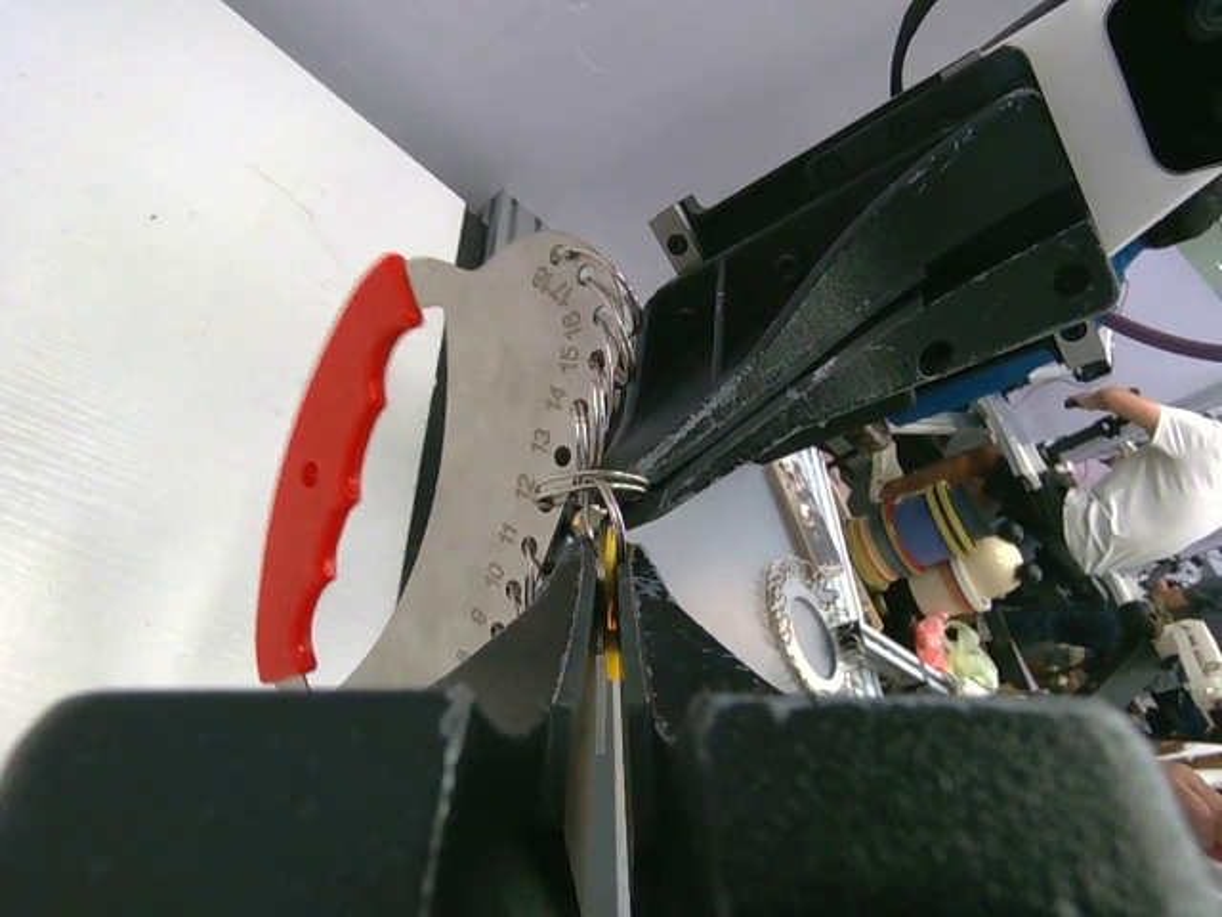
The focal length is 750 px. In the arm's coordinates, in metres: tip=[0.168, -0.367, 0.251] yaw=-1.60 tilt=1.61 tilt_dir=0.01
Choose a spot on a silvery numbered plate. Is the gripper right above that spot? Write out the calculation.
Silvery numbered plate: at (503, 461)
Going straight down, the gripper lands at: (124, 814)
Offset right in the picture: about -0.020 m (as if seen from straight overhead; perspective puts the point's pixel right of the landing spot)
Offset up in the picture: about 0.019 m
Picture right, in the arm's axes = (cos(yaw), sin(yaw)) = (cos(-1.60), sin(-1.60)) = (-0.029, -1.000)
Picture up, in the arm's axes = (-sin(yaw), cos(yaw)) = (1.000, -0.029)
Move = offset right * picture right + offset up * picture up = -0.020 * (-0.029, -1.000) + 0.019 * (1.000, -0.029) = (0.020, 0.019) m
New position = tip + move = (0.168, -0.367) + (0.020, 0.019) = (0.188, -0.348) m
Length of the move = sqrt(0.020^2 + 0.019^2) = 0.028 m
Lined up (within 0.02 m)? 0.028 >= 0.02, so no
